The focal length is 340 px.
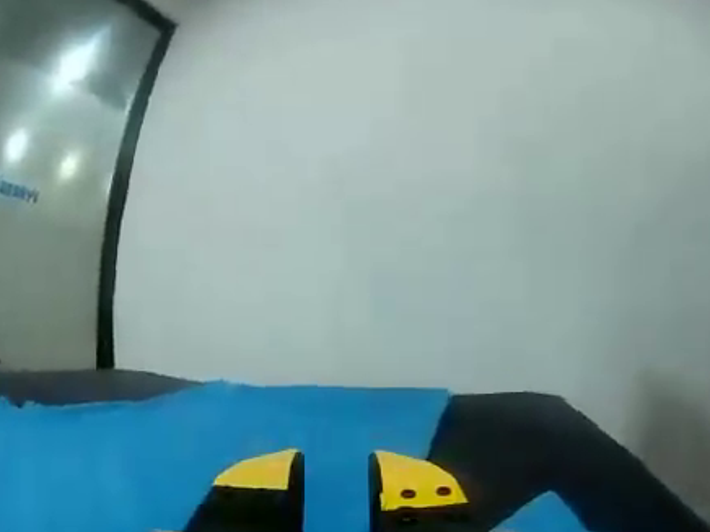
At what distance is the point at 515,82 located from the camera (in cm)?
63.0

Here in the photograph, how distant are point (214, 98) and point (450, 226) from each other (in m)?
0.85

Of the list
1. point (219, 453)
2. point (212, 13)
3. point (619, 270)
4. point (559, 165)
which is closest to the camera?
point (219, 453)

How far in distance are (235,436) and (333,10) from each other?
3.686 feet

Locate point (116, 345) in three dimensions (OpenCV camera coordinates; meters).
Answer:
(-0.810, 0.257, 0.947)

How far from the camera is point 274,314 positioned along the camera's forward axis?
73.9 cm

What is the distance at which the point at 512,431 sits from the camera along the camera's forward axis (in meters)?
0.32

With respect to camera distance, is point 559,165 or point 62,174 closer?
point 559,165

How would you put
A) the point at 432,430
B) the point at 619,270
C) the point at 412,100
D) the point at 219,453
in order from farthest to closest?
1. the point at 412,100
2. the point at 619,270
3. the point at 432,430
4. the point at 219,453

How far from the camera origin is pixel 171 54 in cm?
116.4

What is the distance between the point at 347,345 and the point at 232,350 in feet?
0.97

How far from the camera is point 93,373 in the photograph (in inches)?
28.39

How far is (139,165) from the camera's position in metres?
1.06

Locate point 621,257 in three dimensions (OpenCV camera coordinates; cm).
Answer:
(50.0, -2.7, 50.7)

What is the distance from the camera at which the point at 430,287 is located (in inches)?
24.89

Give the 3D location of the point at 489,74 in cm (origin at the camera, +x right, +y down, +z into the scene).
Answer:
(30.6, -44.1, 65.5)

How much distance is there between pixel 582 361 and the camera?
508mm

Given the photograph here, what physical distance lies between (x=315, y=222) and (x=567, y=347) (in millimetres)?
568

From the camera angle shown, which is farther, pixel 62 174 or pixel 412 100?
pixel 62 174

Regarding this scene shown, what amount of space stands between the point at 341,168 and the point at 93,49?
1205 mm

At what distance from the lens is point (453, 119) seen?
0.67 m

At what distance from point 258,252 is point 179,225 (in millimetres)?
316

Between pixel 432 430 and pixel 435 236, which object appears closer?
pixel 432 430
